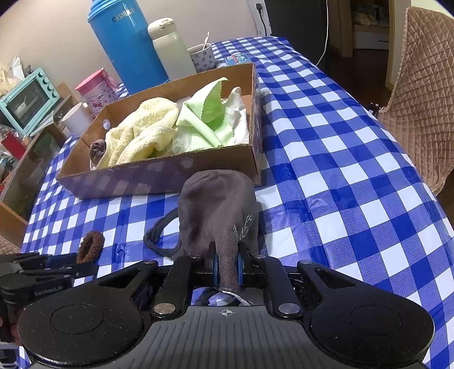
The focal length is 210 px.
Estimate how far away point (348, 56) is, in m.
1.894
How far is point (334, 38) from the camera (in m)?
1.835
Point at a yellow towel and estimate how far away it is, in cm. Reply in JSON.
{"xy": [145, 131], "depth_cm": 26.6}
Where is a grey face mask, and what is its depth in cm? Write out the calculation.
Location: (218, 209)
Edge pixels: (178, 200), (257, 247)
Apparent span = sqrt((257 - 178)**2 + (247 - 200)**2) = 92 px
Real span ~ 7.2 cm
Depth = focal length * real span / apparent span = 210 * 7.2 / 92 = 16.4 cm
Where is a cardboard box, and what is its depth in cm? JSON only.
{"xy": [164, 173], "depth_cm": 23.6}
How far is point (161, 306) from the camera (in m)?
0.057
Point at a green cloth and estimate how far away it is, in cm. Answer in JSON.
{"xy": [202, 114], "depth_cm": 25.8}
